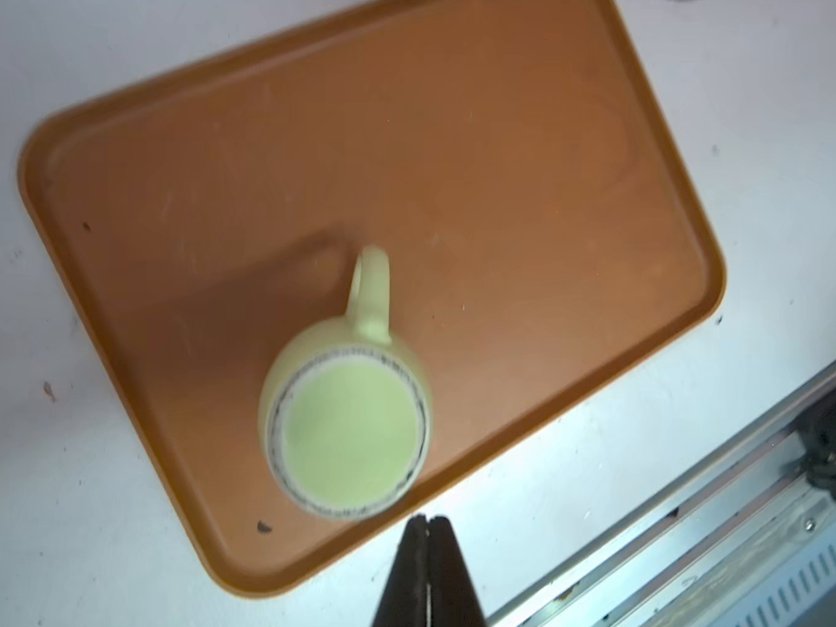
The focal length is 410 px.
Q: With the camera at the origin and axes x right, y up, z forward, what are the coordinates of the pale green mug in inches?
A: (-1.1, -1.2, 5.8)
